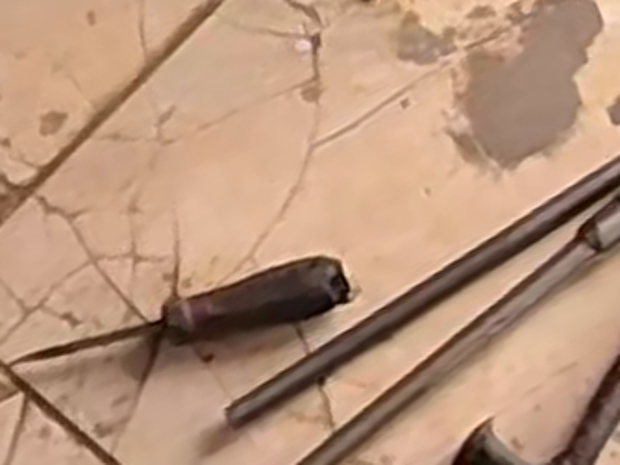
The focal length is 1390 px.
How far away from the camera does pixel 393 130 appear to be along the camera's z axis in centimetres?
74.8

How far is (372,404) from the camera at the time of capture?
0.693 m

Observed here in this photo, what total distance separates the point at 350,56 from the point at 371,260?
0.119m

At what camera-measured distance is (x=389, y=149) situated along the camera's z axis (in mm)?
745

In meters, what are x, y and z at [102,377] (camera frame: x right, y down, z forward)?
(-0.105, 0.073, 0.707)

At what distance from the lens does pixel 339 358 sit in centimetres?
70.1

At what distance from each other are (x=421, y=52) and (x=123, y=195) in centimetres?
18.0

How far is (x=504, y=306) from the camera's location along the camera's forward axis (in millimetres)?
700

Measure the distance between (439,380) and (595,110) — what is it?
17.7 centimetres

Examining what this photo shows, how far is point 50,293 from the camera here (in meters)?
0.724

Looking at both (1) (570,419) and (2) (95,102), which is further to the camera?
(2) (95,102)

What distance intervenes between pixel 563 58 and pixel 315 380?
228mm

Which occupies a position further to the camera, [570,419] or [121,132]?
[121,132]

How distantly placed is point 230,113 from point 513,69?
0.157 metres

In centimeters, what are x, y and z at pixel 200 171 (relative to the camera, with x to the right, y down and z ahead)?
(-5.8, -3.2, 74.1)

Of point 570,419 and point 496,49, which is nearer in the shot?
point 570,419

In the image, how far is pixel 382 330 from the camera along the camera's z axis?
711 mm

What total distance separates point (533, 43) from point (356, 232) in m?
0.150

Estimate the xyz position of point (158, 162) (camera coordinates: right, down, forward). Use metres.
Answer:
(-0.080, -0.037, 0.744)

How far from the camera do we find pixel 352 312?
0.706 meters

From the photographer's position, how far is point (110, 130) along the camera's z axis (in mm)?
753
